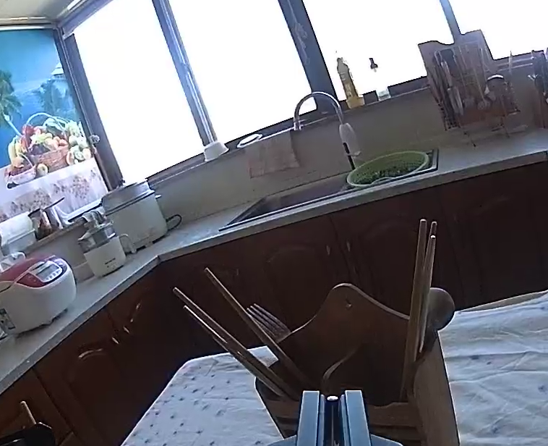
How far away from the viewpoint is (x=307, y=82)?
80.95 inches

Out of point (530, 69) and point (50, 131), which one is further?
point (50, 131)

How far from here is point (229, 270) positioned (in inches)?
63.58

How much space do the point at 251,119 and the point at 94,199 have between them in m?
0.993

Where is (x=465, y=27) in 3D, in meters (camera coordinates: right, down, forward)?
(0.811, -0.900, 1.716)

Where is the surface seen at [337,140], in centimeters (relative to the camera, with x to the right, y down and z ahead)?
(26.6, -35.6, 186.9)

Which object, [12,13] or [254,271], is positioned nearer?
[254,271]

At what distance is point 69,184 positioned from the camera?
2.246 meters

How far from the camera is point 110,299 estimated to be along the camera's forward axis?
1.439m

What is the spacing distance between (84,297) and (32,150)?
1038 millimetres

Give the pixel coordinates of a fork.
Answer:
(271,324)

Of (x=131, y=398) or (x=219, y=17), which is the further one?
(x=219, y=17)

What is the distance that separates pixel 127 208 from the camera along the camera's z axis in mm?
1989

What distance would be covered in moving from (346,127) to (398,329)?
1477 millimetres

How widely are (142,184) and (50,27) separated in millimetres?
1310

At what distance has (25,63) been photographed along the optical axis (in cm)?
210.1

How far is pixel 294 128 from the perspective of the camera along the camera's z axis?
6.315 feet

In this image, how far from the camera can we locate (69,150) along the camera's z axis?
2299mm
